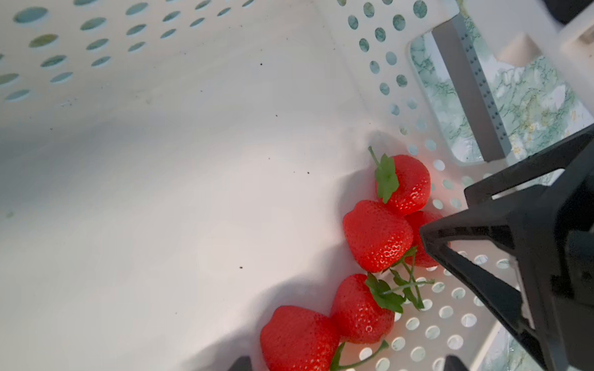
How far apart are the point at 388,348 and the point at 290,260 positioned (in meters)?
0.08

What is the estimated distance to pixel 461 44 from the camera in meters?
0.17

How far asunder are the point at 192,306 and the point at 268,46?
0.14 metres

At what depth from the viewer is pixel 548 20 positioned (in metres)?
0.09

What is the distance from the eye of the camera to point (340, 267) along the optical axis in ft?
0.73

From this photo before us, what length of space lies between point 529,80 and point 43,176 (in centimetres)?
43.1

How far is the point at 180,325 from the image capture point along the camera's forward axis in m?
0.18

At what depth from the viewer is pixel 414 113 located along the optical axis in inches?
8.64

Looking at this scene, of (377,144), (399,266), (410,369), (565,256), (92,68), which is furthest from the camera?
(377,144)

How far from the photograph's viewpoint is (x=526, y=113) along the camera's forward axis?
0.34 meters

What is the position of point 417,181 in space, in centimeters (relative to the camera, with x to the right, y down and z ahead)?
(7.9, -0.3, 21.0)

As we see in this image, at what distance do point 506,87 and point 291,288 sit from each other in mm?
298

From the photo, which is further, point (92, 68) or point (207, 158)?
point (207, 158)

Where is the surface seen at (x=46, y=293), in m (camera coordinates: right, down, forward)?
(-0.104, 0.043, 0.156)

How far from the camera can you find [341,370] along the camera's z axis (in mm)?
196

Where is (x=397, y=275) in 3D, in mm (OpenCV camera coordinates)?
(65, 53, 205)

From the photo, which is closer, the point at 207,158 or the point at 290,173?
the point at 207,158

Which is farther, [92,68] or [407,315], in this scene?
[407,315]

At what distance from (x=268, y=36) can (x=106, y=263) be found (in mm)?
144

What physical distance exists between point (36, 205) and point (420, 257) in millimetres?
200

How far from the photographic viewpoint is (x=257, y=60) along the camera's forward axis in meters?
0.20

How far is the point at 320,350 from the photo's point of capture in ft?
0.60

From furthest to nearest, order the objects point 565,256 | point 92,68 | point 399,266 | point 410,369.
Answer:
1. point 399,266
2. point 410,369
3. point 92,68
4. point 565,256
